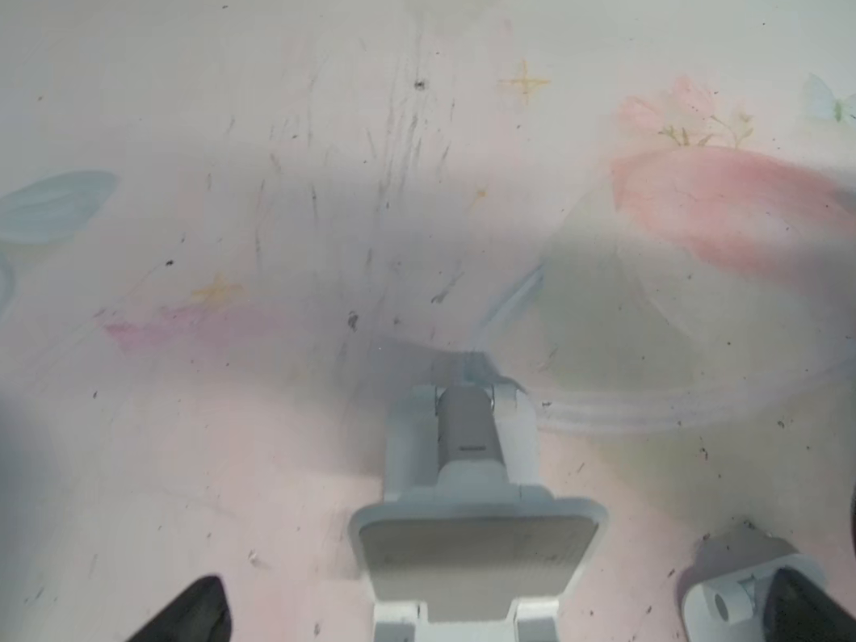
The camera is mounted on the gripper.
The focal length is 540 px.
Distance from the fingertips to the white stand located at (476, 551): 2 in.
